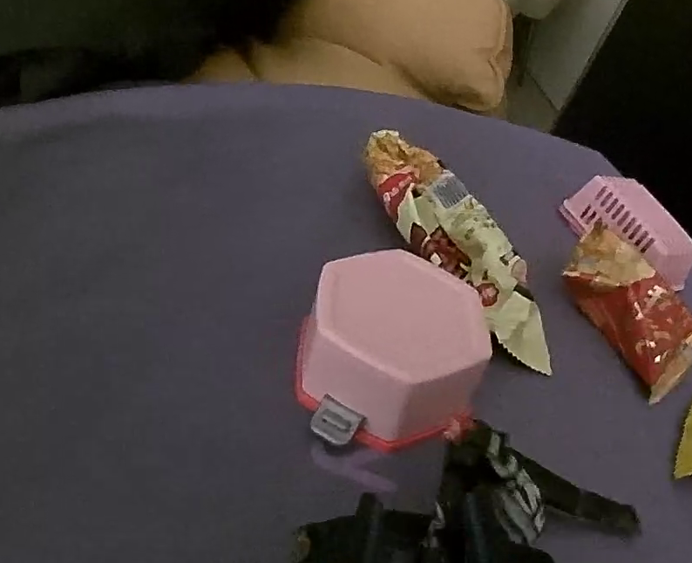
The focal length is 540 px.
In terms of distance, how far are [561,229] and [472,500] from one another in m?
0.246

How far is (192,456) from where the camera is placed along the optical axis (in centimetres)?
15.4

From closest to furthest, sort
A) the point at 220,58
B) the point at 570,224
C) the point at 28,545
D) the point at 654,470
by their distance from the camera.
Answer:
the point at 28,545 → the point at 654,470 → the point at 570,224 → the point at 220,58

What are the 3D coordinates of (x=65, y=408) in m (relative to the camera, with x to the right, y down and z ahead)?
(-0.094, 0.037, 0.157)

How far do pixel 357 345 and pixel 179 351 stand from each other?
6.9cm

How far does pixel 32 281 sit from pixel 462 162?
0.262 meters

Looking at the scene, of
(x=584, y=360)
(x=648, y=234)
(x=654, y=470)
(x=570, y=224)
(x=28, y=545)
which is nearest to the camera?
(x=28, y=545)

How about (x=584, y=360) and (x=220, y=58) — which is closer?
(x=584, y=360)

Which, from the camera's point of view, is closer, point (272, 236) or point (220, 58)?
point (272, 236)

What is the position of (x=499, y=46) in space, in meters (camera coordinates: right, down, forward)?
(0.138, -0.233, 0.470)

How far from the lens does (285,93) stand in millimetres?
362

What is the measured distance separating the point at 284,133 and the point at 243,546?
0.248 metres

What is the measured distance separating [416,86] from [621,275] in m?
0.334

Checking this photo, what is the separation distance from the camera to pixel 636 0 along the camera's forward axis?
0.669 meters

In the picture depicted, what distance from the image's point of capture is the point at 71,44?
29.6 cm

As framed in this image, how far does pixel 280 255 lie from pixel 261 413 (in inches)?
3.30

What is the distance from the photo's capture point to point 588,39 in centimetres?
228.3

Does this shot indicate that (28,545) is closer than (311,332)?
Yes

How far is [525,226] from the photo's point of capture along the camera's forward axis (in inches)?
11.84

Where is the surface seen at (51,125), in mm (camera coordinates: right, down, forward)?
(-182, -103, 286)

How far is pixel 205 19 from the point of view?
37.9 cm

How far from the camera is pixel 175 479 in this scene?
14.7 centimetres

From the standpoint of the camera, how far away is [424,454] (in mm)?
170
